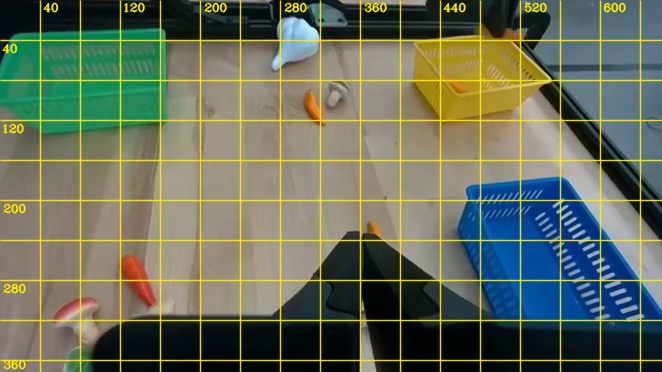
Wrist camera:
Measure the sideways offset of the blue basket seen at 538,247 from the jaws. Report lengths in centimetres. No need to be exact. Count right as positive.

20

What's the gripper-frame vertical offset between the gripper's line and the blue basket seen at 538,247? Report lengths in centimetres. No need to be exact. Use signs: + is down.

12

